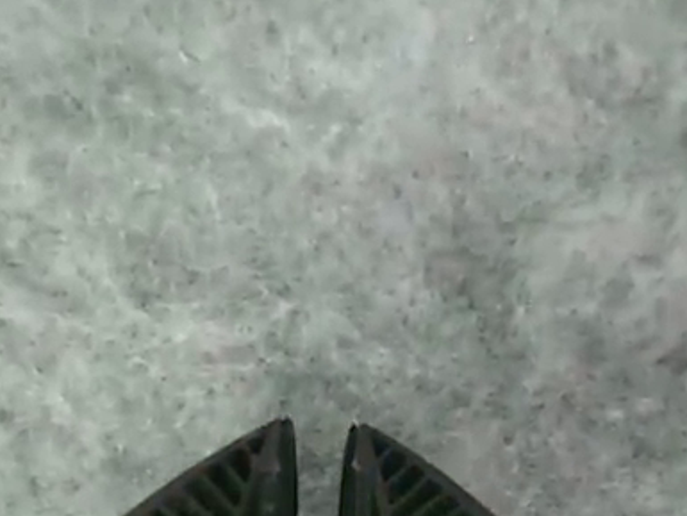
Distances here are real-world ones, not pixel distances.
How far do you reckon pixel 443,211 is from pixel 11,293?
69 mm

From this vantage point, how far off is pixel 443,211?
133 mm

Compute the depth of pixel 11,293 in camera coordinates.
125 mm

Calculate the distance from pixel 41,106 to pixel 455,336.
75 mm

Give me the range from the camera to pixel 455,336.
133 mm

